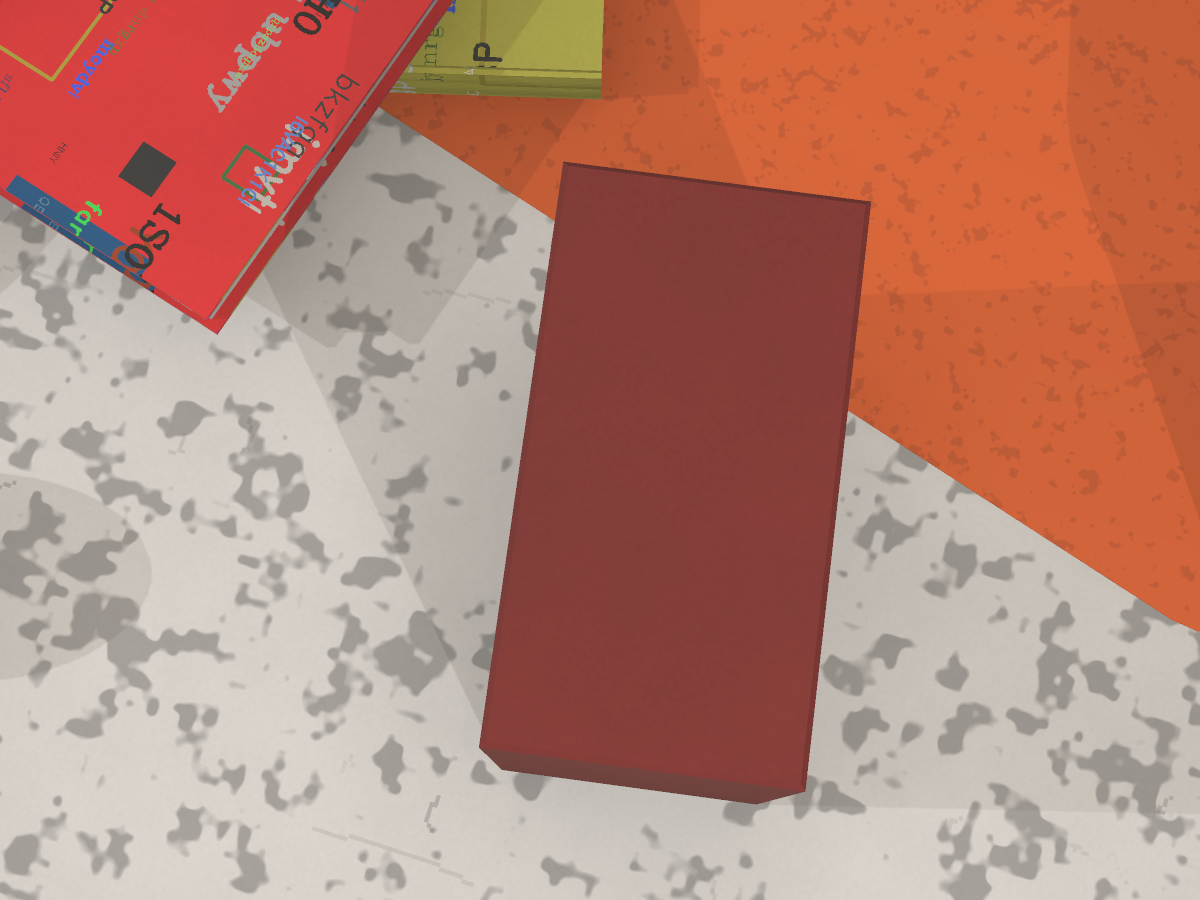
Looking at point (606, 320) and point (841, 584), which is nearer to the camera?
point (606, 320)

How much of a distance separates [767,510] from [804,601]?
0.041 feet

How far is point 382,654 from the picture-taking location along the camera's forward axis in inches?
12.86

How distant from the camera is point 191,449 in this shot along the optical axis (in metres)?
0.33

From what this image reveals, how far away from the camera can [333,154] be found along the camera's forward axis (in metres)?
0.33

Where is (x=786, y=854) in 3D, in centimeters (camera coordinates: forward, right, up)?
(32.1, 3.0, -6.5)

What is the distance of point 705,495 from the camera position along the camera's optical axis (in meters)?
0.26

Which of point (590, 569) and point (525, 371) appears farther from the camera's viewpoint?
point (525, 371)

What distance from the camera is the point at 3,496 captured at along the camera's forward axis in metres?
0.33

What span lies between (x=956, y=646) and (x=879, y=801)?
0.093ft

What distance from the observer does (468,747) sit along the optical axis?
324 millimetres

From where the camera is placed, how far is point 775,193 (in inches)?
10.43

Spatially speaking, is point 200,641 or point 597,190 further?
point 200,641

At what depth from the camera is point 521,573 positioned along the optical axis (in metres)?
0.26

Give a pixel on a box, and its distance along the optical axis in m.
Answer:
(678,487), 0.257 m

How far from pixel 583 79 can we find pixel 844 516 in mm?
86

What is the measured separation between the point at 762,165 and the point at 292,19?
0.272ft

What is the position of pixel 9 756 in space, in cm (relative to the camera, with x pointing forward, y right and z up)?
(32.3, -9.6, -5.0)
